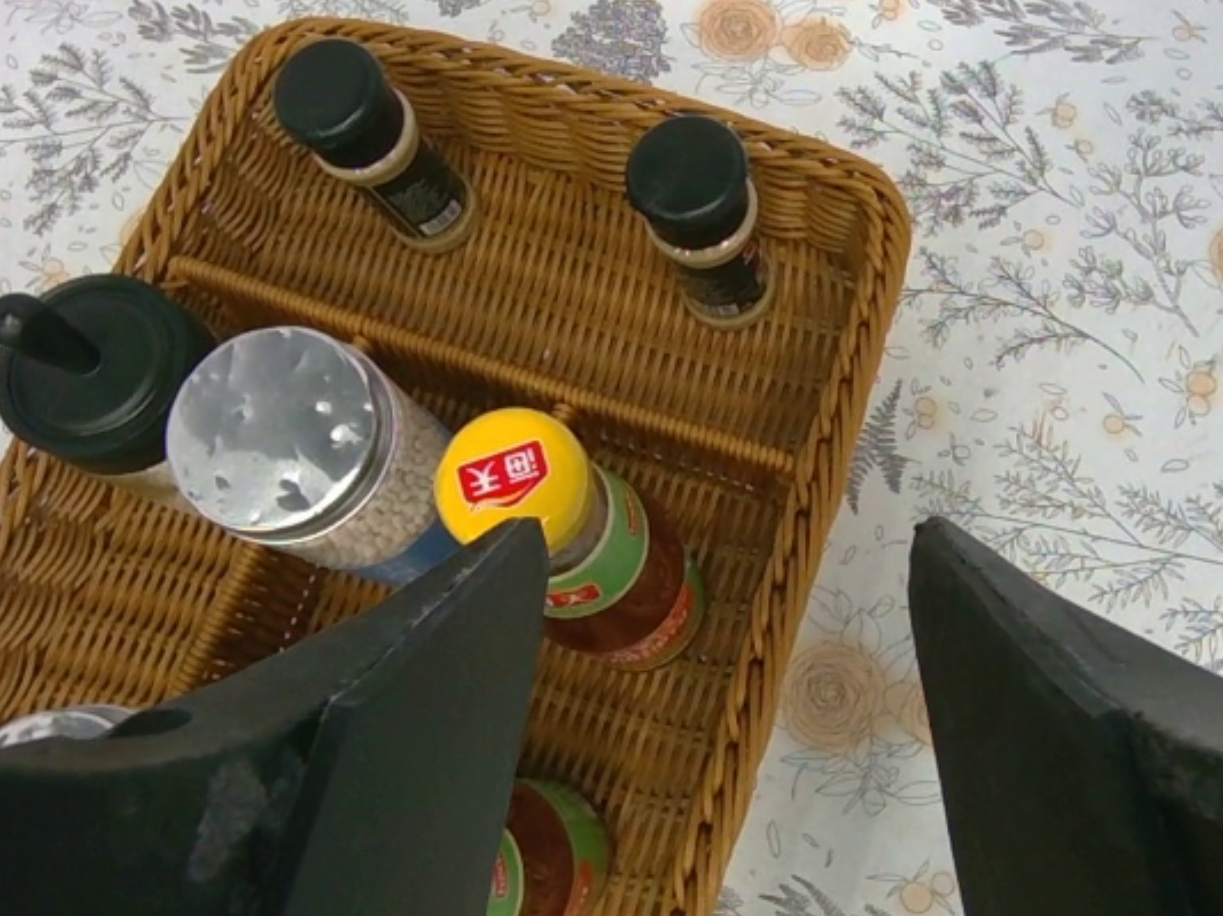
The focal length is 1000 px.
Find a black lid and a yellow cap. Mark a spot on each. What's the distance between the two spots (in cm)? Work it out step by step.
Black lid: at (106, 345), depth: about 30.9 cm
Yellow cap: at (512, 474), depth: about 21.0 cm
Difference across the image: about 15.4 cm
Depth difference = 30.9 - 21.0 = 9.9 cm
Distance = sqrt(difference across the image^2 + depth difference^2) = sqrt(15.4^2 + 9.9^2) = 18.3 cm
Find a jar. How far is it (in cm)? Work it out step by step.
Pixel: (308, 448)
Edge pixels: (289, 551), (359, 355)
Size in pixels = sqrt((359 - 289)^2 + (551 - 355)^2) = 208 px
Real size: about 5.5 cm
Distance from the camera = focal length * real size / size in pixels = 1000 * 5.5 / 208 = 26.4 cm
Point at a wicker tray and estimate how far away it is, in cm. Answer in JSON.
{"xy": [92, 604], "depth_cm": 39.8}
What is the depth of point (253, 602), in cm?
35.8
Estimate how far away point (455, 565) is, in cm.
12.1
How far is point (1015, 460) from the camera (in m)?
0.411
